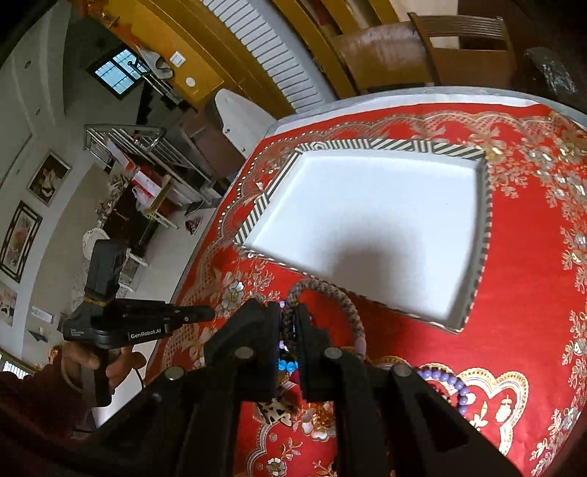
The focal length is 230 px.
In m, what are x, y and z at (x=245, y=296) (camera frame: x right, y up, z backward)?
(-0.057, -0.068, -0.330)

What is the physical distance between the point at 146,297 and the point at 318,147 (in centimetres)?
263.6

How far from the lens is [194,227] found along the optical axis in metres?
2.285

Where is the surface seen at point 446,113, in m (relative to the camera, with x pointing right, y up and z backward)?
(0.302, 0.255, -0.276)

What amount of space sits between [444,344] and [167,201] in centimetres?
336.8

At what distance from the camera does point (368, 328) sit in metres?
0.212

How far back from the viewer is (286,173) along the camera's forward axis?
1.285 feet

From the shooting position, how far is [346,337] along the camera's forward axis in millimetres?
220

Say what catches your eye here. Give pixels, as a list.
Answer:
- brown braided cord bracelet [349, 306]

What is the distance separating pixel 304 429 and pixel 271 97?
1301 millimetres

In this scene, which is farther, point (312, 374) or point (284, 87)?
point (284, 87)

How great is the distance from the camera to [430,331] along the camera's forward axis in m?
0.173

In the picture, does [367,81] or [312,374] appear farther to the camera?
[367,81]

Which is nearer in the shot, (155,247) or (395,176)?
(395,176)

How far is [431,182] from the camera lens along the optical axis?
24.1 cm

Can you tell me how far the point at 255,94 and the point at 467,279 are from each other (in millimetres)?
1190

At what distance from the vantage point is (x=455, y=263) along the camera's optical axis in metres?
0.183

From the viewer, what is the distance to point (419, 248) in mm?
216
